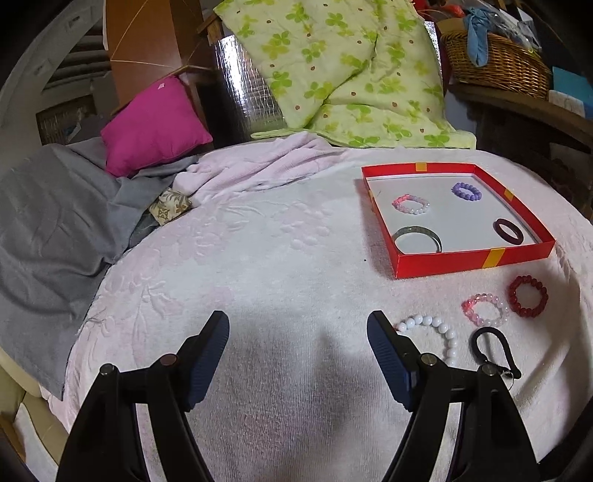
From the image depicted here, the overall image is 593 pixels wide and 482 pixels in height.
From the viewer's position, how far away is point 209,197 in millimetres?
555

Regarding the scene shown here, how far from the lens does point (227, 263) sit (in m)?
0.301

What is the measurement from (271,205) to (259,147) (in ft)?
0.915

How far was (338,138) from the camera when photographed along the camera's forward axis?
67.1 cm

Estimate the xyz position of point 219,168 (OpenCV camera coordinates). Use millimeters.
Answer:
(-207, -232, 560)

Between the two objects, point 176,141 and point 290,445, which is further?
point 176,141

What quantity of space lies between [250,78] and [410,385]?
1.122 metres

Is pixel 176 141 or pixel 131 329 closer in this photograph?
pixel 131 329

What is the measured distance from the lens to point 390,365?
77mm

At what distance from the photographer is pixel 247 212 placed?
41.9 cm

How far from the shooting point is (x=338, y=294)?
8.88 inches

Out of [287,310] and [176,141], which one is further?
[176,141]

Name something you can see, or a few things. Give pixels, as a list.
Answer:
- white bead bracelet (432, 328)

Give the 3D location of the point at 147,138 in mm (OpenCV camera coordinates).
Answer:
(-473, -369, 543)

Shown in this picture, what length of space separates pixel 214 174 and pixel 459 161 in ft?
2.204

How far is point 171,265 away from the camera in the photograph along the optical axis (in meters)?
0.334

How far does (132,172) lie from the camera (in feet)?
1.837

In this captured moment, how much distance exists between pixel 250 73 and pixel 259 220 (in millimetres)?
851
